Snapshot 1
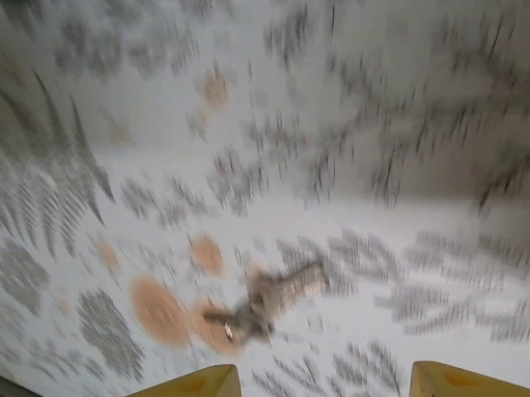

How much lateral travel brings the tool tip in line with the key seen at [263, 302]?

Left 2.4 centimeters

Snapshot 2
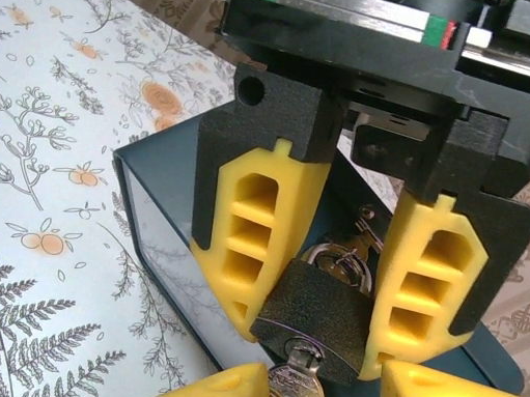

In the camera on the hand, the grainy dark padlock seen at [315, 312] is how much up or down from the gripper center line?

Up 0.3 centimeters

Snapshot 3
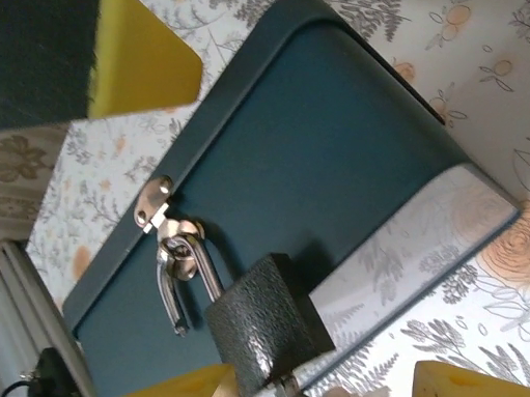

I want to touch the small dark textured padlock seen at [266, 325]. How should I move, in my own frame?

Left 1.5 centimeters / up 0.5 centimeters / forward 1.4 centimeters

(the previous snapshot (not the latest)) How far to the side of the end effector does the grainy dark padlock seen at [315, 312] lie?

Left 0.2 centimeters

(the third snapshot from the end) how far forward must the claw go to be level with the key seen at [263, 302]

7.0 centimeters

